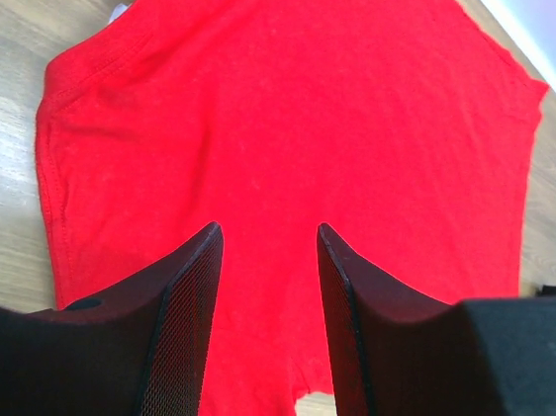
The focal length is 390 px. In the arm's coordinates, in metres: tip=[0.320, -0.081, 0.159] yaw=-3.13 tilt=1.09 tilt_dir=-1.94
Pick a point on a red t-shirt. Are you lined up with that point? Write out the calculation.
Red t-shirt: pixel (282, 87)
Where the gripper would land, going straight down: (155, 226)
Offset right in the image ≈ 0.106 m
Offset up in the image ≈ 0.117 m
Image right, in the arm's axes = (cos(yaw), sin(yaw)) = (cos(-3.13), sin(-3.13)) = (-1.000, -0.012)
Image up, in the arm's axes = (-sin(yaw), cos(yaw)) = (0.012, -1.000)
Move = offset right × image right + offset up × image up = 0.106 × (-1.000, -0.012) + 0.117 × (0.012, -1.000) = (-0.105, -0.118) m
Goal = tip + move = (0.320, -0.081) + (-0.105, -0.118) = (0.215, -0.199) m
Length of the move = √((-0.105)² + (-0.118)²) = 0.158 m
Lined up (within 0.02 m)? 0.158 ≥ 0.02, so no
